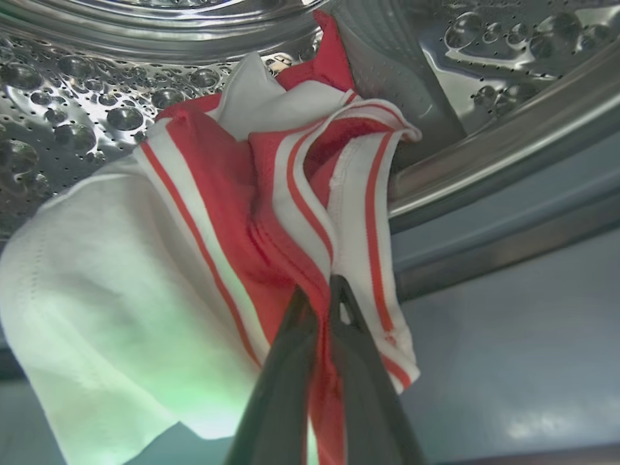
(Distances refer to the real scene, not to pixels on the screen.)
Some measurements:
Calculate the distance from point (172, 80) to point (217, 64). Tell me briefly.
Estimated: 0.043 m.
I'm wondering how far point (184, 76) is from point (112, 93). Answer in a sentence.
I'd say 0.060 m.
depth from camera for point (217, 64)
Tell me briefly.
Depth: 0.293 m.
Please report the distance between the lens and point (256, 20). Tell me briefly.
About 0.296 m.
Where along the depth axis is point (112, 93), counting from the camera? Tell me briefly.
Roughly 0.259 m.
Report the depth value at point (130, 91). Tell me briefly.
0.264 m.
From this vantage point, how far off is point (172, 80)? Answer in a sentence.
I'd estimate 0.279 m.
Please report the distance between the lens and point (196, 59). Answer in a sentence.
Point (196, 59) sits about 0.293 m away.
